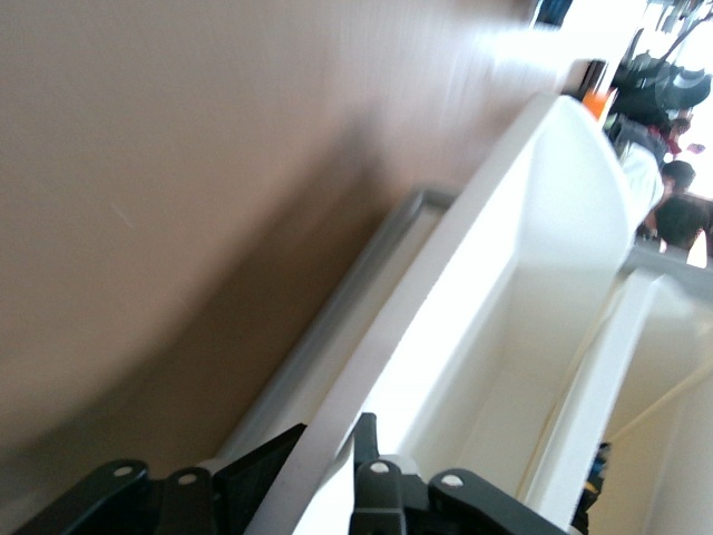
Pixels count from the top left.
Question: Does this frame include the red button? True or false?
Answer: false

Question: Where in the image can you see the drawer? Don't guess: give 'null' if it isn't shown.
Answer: [535, 279]

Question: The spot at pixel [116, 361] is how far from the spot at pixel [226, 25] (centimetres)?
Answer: 11.9 cm

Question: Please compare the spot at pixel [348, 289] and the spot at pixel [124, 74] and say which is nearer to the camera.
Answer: the spot at pixel [124, 74]

